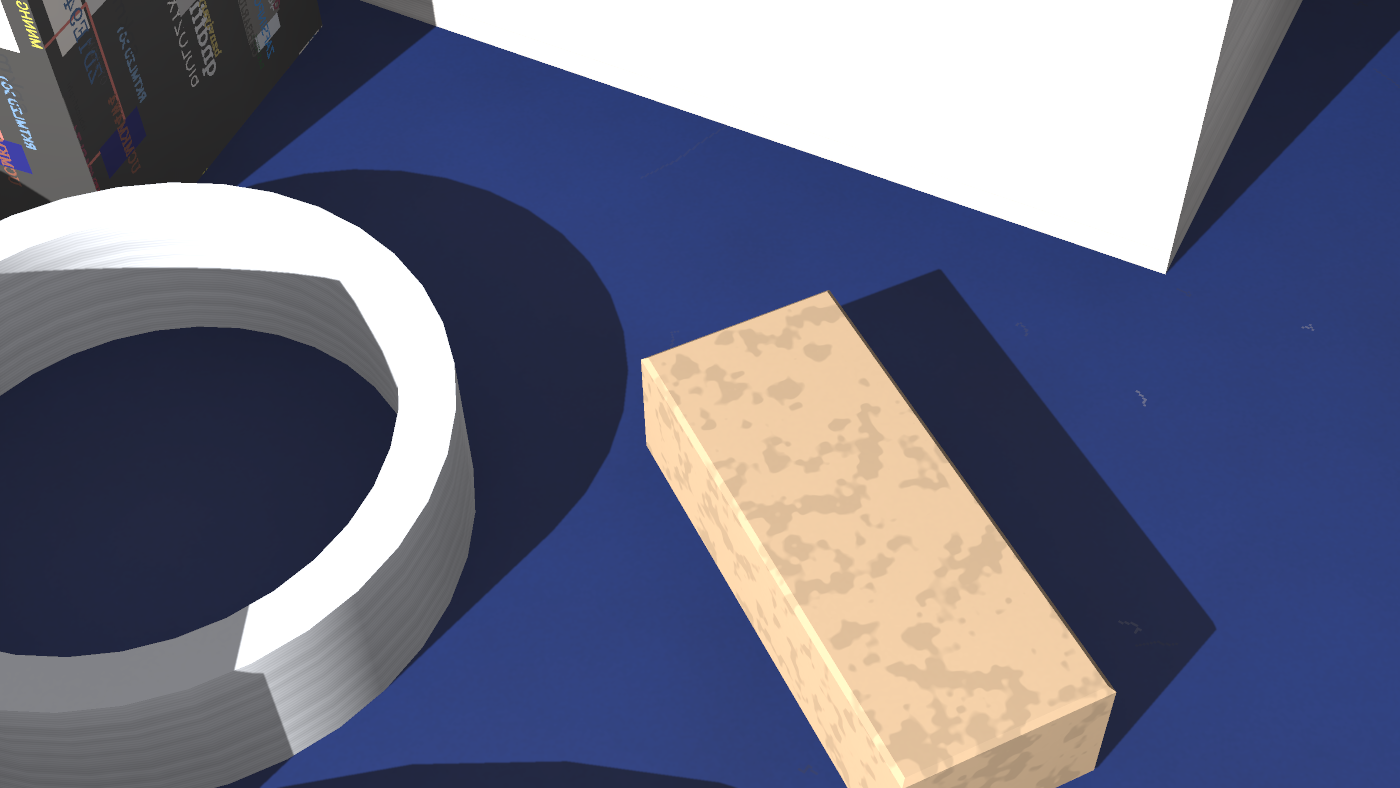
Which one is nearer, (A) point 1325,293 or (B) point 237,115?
(A) point 1325,293

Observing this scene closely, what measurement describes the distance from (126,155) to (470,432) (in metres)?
0.07

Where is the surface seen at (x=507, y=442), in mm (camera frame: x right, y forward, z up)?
(-29, 288, -7)

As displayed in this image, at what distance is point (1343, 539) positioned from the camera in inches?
10.77

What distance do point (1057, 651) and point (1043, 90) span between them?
0.10 meters

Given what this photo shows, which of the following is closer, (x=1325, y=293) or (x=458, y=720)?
(x=458, y=720)

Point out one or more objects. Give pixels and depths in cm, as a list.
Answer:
- box (869,561): 24.7 cm

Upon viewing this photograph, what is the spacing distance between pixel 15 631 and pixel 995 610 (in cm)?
13.6

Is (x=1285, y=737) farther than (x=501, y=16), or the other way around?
(x=501, y=16)

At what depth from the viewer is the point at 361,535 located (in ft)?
0.81

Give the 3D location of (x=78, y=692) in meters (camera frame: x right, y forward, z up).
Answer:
(-0.076, 0.233, -0.036)

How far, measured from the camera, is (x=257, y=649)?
23.7cm

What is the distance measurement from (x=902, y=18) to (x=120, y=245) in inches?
4.88

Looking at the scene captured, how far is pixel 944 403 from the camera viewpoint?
0.955ft

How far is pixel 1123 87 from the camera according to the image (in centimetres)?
28.4

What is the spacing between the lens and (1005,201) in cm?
31.3

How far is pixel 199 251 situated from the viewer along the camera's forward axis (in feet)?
0.95

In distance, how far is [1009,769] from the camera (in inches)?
9.34
